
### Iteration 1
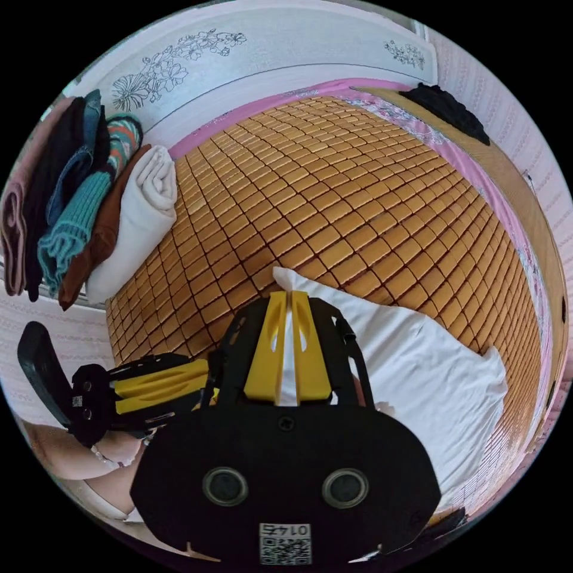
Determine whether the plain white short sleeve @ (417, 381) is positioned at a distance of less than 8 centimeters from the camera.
No
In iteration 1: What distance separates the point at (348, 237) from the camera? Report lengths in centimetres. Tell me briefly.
I'd say 17.7 centimeters.

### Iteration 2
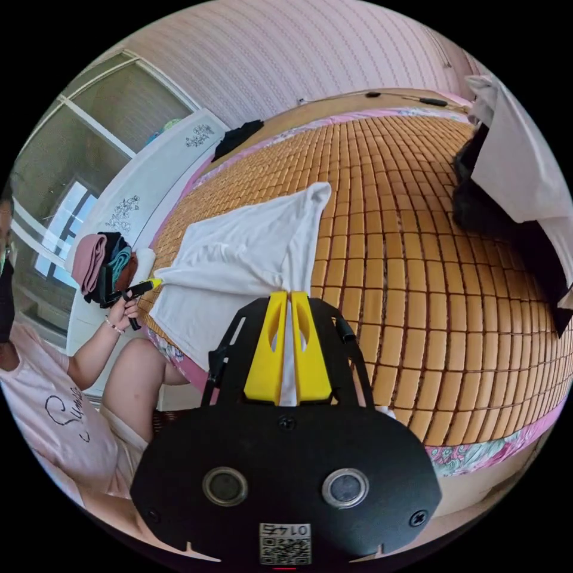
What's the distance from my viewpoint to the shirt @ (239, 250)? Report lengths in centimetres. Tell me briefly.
27.5 centimeters from the camera.
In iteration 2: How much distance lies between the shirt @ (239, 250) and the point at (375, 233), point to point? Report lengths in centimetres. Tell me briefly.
I'd say 21.2 centimeters.
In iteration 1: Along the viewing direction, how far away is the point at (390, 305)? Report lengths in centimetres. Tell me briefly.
Its depth is about 15.4 centimeters.
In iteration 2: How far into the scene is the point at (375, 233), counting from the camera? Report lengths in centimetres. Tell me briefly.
Depth: 18.0 centimeters.
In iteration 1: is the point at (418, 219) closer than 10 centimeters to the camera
No
